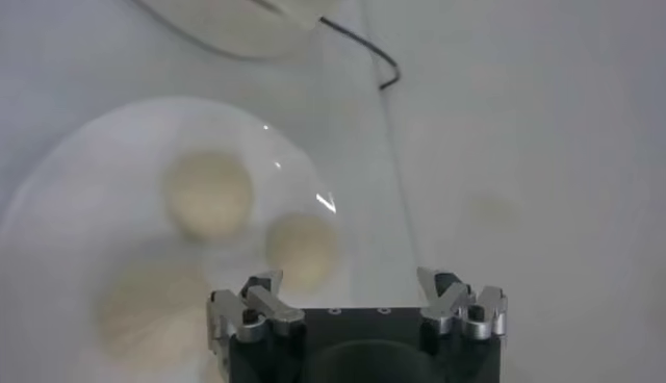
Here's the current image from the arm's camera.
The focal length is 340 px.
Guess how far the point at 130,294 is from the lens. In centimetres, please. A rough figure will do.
It's 26 cm away.
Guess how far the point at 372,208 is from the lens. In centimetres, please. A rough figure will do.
It's 52 cm away.
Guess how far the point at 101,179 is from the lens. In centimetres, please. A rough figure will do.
It's 26 cm away.
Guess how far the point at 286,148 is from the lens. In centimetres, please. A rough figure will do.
It's 38 cm away.
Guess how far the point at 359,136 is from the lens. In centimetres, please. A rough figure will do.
It's 54 cm away.
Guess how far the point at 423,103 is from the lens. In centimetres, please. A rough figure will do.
It's 58 cm away.
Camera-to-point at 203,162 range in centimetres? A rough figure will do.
The point at 203,162 sits about 32 cm away.
